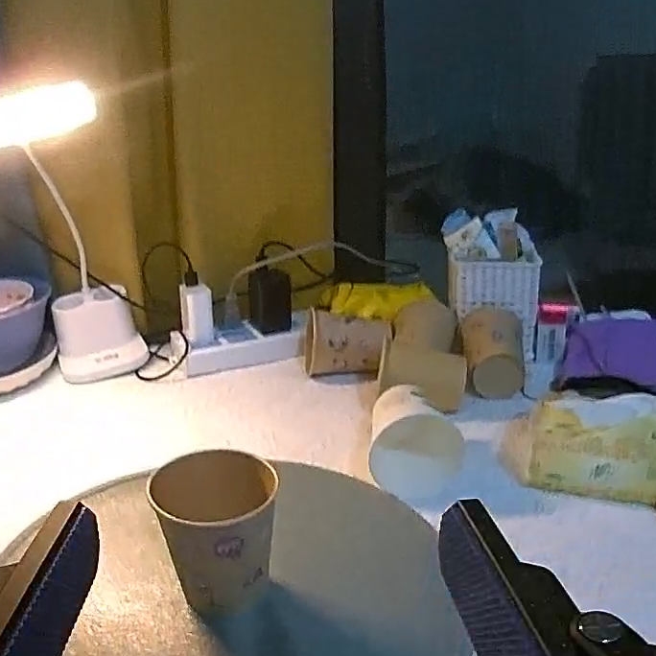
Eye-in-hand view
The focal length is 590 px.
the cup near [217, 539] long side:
9.1 cm
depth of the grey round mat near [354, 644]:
29.9 cm
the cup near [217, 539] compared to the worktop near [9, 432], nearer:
the cup
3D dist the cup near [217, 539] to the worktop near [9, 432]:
32.5 cm
